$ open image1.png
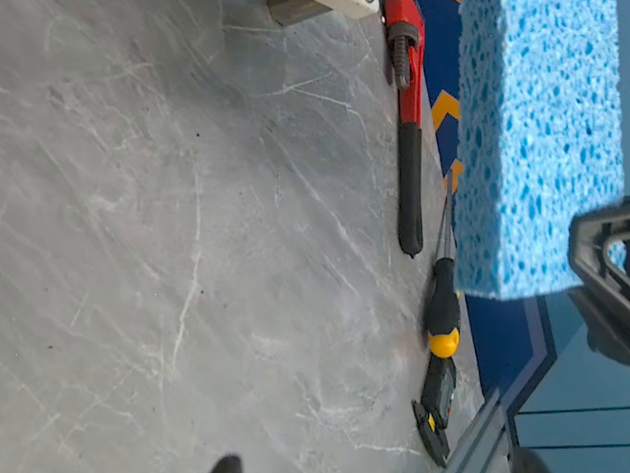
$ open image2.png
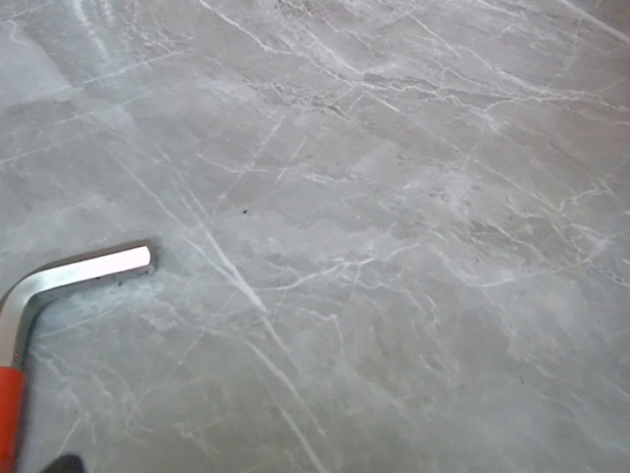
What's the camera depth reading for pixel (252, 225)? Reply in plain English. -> In this image, the depth of pixel (252, 225) is roughly 0.220m.
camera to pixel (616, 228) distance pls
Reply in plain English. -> From where the picture was taken, pixel (616, 228) is about 0.199m away.
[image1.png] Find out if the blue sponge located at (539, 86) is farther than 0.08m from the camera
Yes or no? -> yes
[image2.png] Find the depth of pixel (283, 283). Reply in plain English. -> In camera coordinates, pixel (283, 283) has a depth of 0.206m.
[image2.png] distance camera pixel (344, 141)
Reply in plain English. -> The camera is separated from pixel (344, 141) by 0.236m.
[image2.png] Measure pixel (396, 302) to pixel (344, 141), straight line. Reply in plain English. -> The vector from pixel (396, 302) to pixel (344, 141) has a length of 0.070m.
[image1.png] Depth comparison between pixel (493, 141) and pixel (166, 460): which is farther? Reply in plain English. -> Ranking pixel (493, 141) and pixel (166, 460) by depth, the farther comes out as pixel (166, 460).
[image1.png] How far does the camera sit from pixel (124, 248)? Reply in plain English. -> The depth of pixel (124, 248) is 0.255m.
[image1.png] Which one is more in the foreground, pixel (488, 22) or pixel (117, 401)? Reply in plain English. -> The nearer to the camera, of pixel (488, 22) and pixel (117, 401), is pixel (488, 22).
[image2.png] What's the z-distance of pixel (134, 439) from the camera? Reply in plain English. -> Pixel (134, 439) is at a depth of 0.186m.
